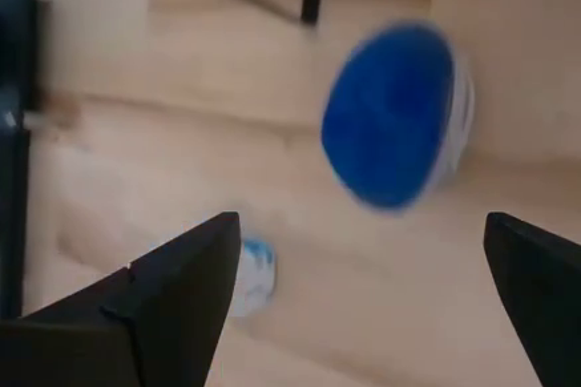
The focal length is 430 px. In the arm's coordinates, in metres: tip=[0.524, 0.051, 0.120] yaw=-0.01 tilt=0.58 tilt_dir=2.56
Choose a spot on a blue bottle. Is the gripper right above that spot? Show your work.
Blue bottle: at (392, 134)
Where the gripper would land: (431, 195)
Offset right in the picture ≈ -0.005 m
Offset up in the picture ≈ 0.023 m
Picture right, in the arm's axes = (cos(yaw), sin(yaw)) = (cos(-0.01), sin(-0.01)) = (1.000, -0.010)
Picture up, in the arm's axes = (-sin(yaw), cos(yaw)) = (0.010, 1.000)
Move = offset right × picture right + offset up × picture up = -0.005 × (1.000, -0.010) + 0.023 × (0.010, 1.000) = (-0.005, 0.023) m
New position = tip + move = (0.524, 0.051) + (-0.005, 0.023) = (0.519, 0.074) m
Length of the move = √((-0.005)² + 0.023²) = 0.024 m
Lined up (within 0.02 m)? 0.024 ≥ 0.02, so no
